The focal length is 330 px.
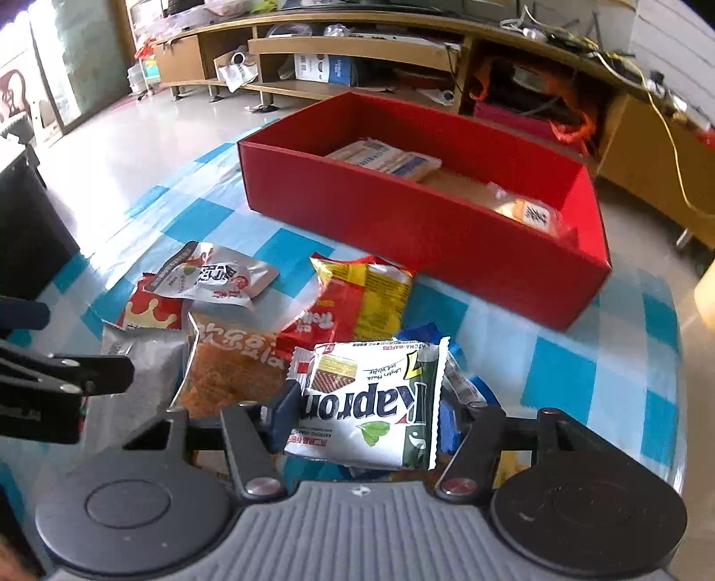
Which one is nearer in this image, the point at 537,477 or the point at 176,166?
the point at 537,477

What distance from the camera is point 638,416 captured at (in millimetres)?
173

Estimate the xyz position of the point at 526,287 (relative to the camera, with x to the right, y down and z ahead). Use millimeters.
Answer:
(110, -16, 201)

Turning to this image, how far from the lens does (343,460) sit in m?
0.12

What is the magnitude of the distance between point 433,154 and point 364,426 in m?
0.32

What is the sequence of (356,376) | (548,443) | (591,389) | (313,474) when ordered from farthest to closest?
(591,389), (313,474), (356,376), (548,443)

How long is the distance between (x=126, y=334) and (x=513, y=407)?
0.823 ft

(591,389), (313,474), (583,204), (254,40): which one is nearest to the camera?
(313,474)

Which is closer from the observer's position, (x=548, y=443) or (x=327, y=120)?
(x=548, y=443)

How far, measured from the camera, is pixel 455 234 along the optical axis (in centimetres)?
20.1

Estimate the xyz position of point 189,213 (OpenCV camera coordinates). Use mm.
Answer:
(-165, -94, 283)

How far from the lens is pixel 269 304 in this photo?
0.22m

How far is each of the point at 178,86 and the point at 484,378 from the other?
6.259 feet

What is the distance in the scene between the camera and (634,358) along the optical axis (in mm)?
200

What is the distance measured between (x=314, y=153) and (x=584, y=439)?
0.33m

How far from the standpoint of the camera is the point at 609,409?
179 millimetres

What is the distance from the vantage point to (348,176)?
206 mm

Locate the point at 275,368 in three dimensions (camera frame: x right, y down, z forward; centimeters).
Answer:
(-4.8, 3.3, 18.5)

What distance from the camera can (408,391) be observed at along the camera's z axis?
0.400 feet

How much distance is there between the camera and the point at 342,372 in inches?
5.44

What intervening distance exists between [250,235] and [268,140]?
86mm

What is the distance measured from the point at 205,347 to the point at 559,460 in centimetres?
17.5

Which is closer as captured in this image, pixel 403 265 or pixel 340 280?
pixel 340 280
